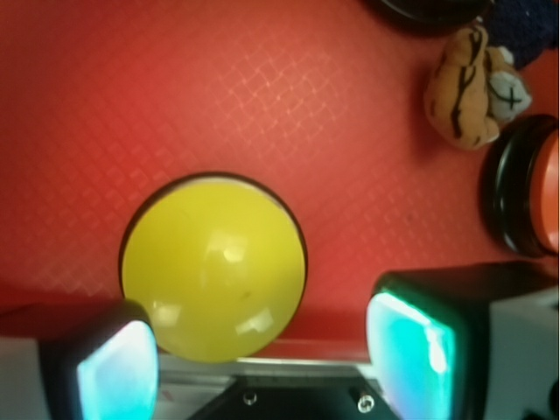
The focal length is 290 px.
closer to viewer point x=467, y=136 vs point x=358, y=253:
point x=467, y=136
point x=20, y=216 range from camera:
13.3 cm
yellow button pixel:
x=213, y=267
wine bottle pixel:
no wine bottle in this image
